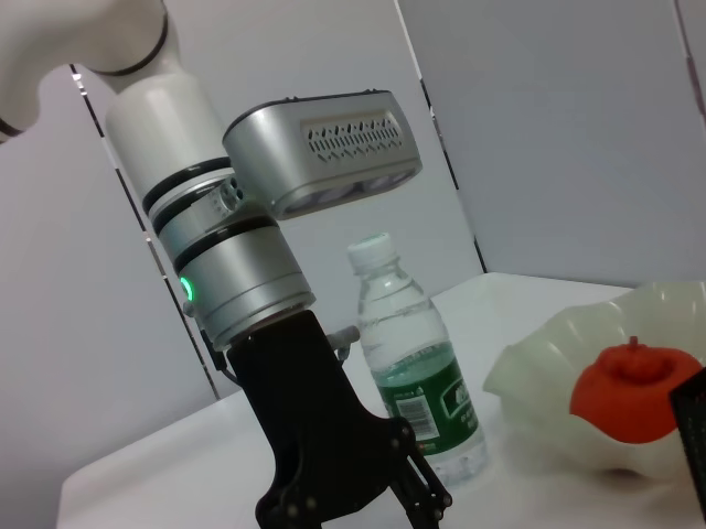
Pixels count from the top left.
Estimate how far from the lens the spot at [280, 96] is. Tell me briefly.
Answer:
About 84.8 cm from the camera.
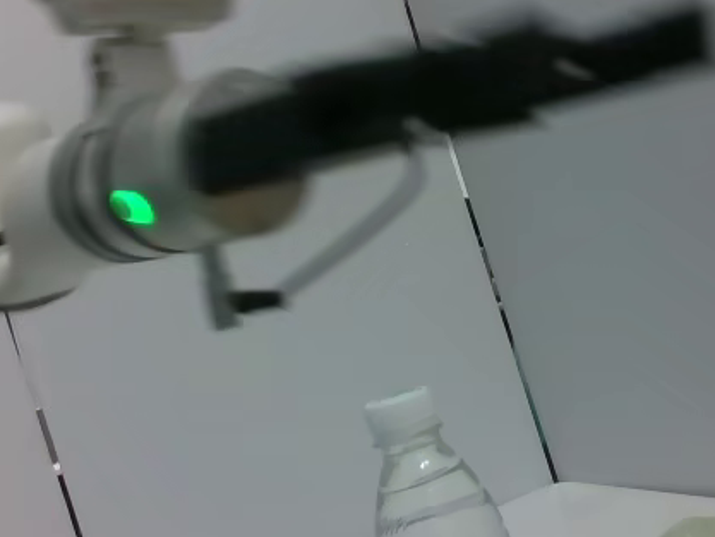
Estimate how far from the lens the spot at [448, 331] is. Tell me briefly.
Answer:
About 94.6 cm from the camera.
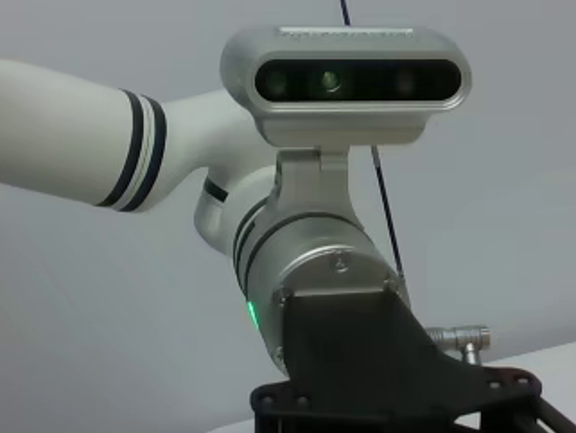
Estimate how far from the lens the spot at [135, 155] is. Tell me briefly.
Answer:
About 51.9 cm from the camera.
